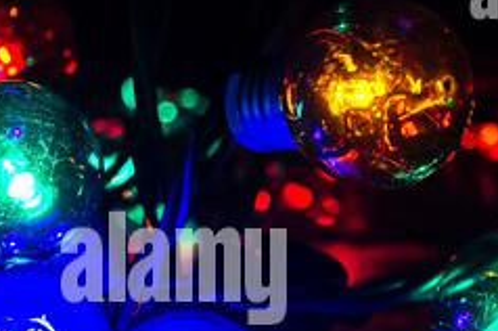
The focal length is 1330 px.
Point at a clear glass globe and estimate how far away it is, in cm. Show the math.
Position in the image: (377, 91)
Edges: (283, 91), (469, 93)
Size in the image = √((469 - 283)² + (93 - 91)²) = 186 px
Actual size ≈ 4.0 cm
Depth = focal length · actual size / size in the image = 1330 · 4.0 / 186 = 28.6 cm
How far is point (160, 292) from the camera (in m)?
0.304
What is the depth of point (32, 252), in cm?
29.3
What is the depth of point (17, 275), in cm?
28.0
